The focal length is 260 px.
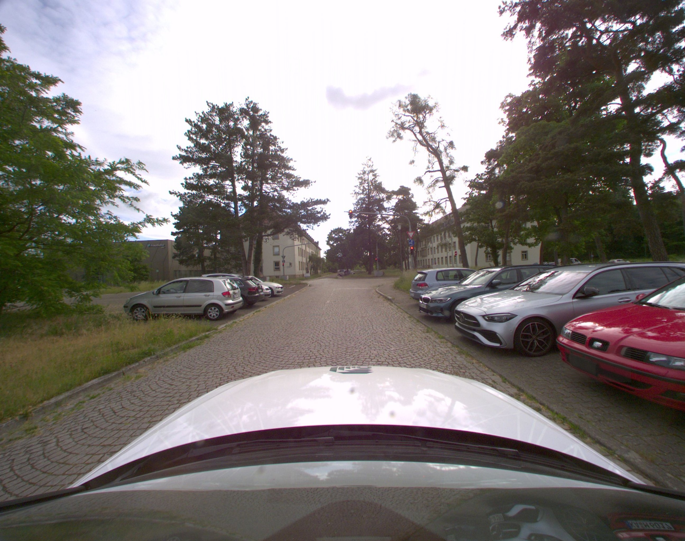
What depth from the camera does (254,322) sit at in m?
8.40

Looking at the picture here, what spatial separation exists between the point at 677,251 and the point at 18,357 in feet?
371

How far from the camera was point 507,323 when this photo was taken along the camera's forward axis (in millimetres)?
4384

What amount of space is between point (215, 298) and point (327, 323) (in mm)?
4250

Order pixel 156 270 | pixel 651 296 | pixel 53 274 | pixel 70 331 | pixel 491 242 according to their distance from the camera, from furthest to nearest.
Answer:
pixel 156 270 → pixel 491 242 → pixel 53 274 → pixel 70 331 → pixel 651 296

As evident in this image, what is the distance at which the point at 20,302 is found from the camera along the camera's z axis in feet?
24.2

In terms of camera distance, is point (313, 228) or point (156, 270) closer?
point (313, 228)

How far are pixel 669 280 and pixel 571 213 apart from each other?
7702 millimetres

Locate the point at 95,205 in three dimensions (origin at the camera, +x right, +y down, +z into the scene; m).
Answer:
(-8.46, -2.09, 8.60)

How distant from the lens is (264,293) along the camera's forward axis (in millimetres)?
12389

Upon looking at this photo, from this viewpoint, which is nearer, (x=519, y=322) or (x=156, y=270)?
(x=519, y=322)

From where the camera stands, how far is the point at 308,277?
183 feet

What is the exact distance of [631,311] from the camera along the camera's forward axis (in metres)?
3.19

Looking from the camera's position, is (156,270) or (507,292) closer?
(507,292)

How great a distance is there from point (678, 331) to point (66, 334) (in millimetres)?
11647

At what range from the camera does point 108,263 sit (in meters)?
8.78

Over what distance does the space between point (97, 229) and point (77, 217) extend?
194cm

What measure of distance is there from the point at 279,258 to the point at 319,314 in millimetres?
50677

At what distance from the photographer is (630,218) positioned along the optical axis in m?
10.3

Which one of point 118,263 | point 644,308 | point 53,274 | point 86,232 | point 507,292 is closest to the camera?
point 644,308

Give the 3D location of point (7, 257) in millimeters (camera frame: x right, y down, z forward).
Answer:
(-8270, -285, 6241)

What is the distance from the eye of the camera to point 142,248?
855 cm

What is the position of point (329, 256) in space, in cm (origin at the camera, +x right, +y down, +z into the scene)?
(-466, -330, 6602)
